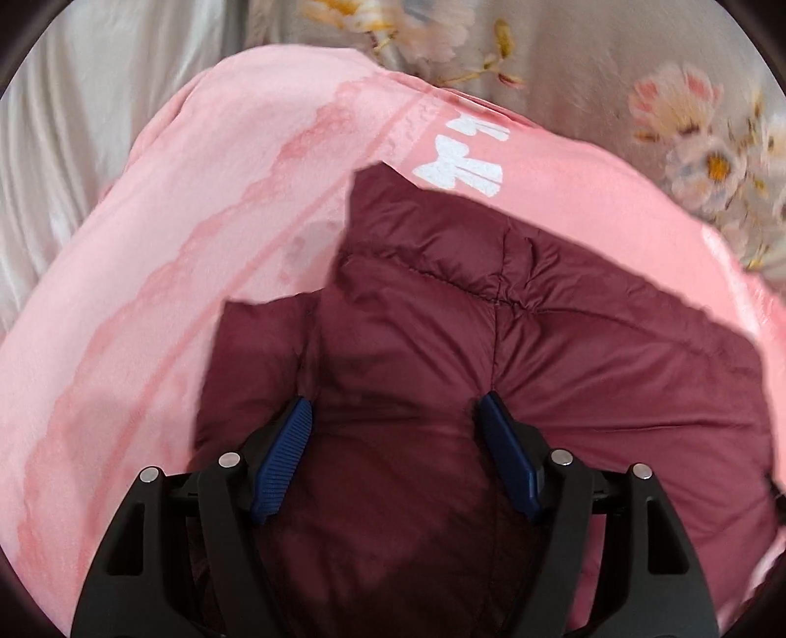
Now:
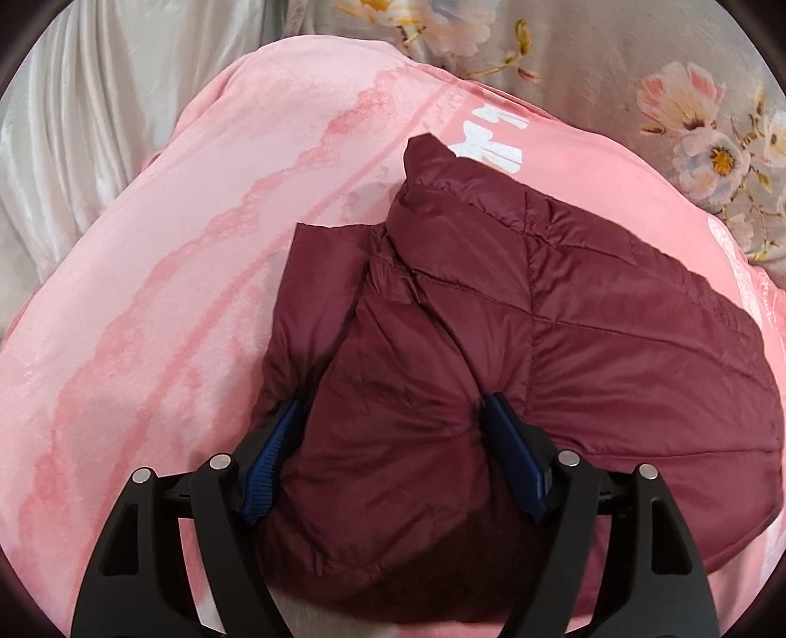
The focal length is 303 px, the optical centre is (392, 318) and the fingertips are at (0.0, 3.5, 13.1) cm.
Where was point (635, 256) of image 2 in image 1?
[632, 309]
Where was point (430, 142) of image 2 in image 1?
[377, 179]
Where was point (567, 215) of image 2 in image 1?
[553, 264]
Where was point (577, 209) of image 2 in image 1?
[566, 244]
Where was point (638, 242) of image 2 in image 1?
[637, 284]
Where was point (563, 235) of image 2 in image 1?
[546, 294]
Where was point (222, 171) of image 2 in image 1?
[165, 212]
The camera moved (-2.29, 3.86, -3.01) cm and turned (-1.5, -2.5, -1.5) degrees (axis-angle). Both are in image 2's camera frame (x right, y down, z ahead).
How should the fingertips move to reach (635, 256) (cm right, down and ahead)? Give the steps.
In image 1: (632, 309)
Lens distortion: too large to triangulate
Depth by eye ≈ 15.1 cm
Right of the camera ≈ 16.3 cm
Down from the camera ≈ -4.2 cm
Offset = (right, down, depth) - fingertips = (16.3, -4.2, 15.1) - (0.0, 3.5, 13.1) = (16.3, -7.7, 2.0) cm
Would closing now pinch that exact spot? no
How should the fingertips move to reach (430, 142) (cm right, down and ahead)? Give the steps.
In image 1: (377, 179)
Lens distortion: too large to triangulate
Depth by eye ≈ 17.6 cm
Right of the camera ≈ 2.5 cm
Down from the camera ≈ -11.8 cm
Offset = (right, down, depth) - fingertips = (2.5, -11.8, 17.6) - (0.0, 3.5, 13.1) = (2.5, -15.3, 4.5) cm
Would closing now pinch that exact spot? no
